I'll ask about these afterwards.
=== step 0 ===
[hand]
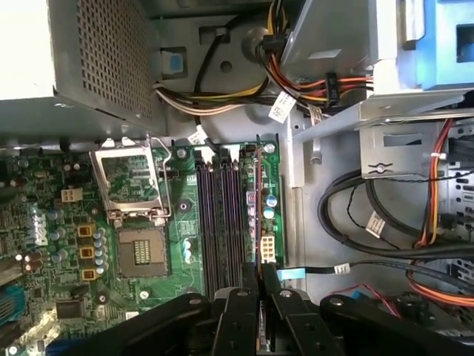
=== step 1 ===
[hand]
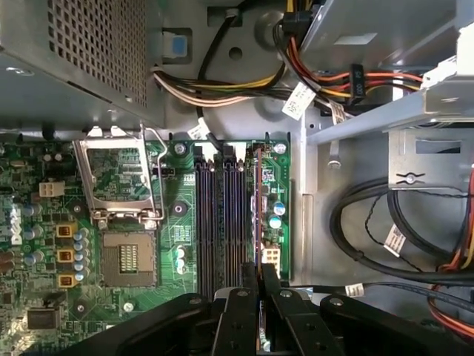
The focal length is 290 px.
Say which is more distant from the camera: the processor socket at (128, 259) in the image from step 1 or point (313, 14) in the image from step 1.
the processor socket at (128, 259) in the image from step 1
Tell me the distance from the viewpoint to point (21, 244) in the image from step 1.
21.5cm
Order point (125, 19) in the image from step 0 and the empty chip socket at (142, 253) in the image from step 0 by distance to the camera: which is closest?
point (125, 19) in the image from step 0
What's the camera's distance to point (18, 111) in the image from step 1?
14.2cm
